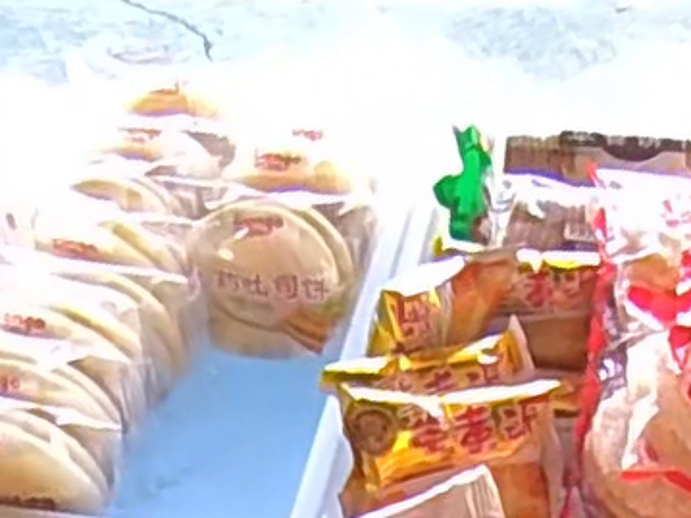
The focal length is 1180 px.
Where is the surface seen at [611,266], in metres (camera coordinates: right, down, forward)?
(0.128, 0.004, 0.562)

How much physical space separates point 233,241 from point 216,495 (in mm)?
138

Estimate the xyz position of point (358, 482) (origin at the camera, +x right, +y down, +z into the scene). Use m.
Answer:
(0.006, 0.094, 0.496)

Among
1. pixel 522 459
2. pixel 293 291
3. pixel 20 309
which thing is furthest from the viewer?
pixel 293 291

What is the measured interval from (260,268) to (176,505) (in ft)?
0.432

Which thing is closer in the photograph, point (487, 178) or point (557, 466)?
point (557, 466)

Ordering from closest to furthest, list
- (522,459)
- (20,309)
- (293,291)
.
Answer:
1. (522,459)
2. (20,309)
3. (293,291)

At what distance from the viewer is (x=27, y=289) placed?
0.582 meters

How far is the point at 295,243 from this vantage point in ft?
2.082

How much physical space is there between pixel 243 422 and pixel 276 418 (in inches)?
0.83

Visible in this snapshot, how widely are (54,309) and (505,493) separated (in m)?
0.234

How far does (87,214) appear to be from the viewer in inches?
24.87

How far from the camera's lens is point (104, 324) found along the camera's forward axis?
1.884 ft

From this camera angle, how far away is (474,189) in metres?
0.630

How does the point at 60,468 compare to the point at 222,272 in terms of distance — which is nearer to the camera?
the point at 60,468

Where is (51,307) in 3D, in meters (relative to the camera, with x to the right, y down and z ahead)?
(-0.140, 0.023, 0.577)

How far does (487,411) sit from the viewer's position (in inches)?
19.11

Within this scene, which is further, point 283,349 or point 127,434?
point 283,349

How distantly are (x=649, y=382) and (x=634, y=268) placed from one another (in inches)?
3.67

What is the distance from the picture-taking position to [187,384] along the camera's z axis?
0.643 meters

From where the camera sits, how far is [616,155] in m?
0.644

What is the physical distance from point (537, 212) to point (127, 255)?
8.50 inches

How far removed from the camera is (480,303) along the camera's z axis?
0.556m
